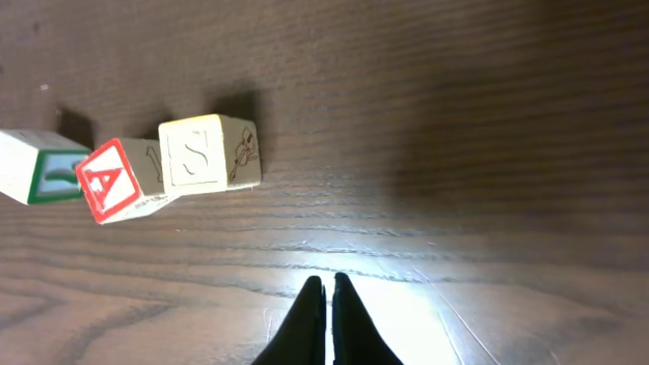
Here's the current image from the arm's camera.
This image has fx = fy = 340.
Q: How far does the camera sit from the surface at 138,217? Round it. Use a full sentence.
A: The depth of the surface at 138,217 is 0.18 m.
Q: What's the z-distance of the surface at 550,108 from the camera? Round it. Use a full sentence.
A: The camera is separated from the surface at 550,108 by 0.13 m.
Q: What is the range offset of the surface at 22,272 behind the surface at 313,315? Round it. Use a full sentence.
A: The distance from the camera to the surface at 22,272 exceeds that to the surface at 313,315 by 0.14 m.
Q: Can you tell me whether the surface at 412,313 or the surface at 181,285 is closer to the camera? Use a full sentence.
A: Depth-wise, of the surface at 412,313 and the surface at 181,285, the nearer is the surface at 412,313.
Q: What is the distance between the camera and the surface at 70,295? Round it. Use a full sentence.
A: The distance from the camera to the surface at 70,295 comes out to 0.20 m.
Q: So how far is the surface at 313,315 from the surface at 181,285? Round it. Use a full sentence.
A: A string stretched from the surface at 313,315 to the surface at 181,285 would measure 0.13 m.
Q: Please compute the straight-line distance between the surface at 550,108 and the surface at 412,313. Round it. Use a full sentence.
A: Between the surface at 550,108 and the surface at 412,313, the distance is 0.10 m.
